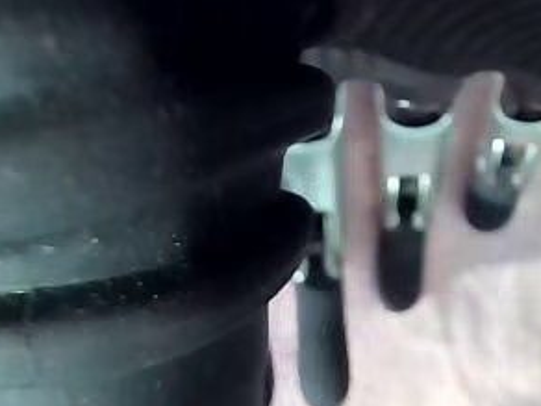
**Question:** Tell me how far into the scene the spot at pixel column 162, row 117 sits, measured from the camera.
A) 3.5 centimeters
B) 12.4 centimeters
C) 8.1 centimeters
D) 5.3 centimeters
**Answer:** D

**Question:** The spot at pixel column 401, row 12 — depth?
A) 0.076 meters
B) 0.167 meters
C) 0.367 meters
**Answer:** A

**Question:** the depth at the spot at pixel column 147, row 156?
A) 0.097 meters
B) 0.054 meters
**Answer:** B

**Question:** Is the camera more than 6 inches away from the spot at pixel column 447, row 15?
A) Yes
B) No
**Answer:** B

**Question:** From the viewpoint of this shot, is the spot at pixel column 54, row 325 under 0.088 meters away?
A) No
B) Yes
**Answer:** B

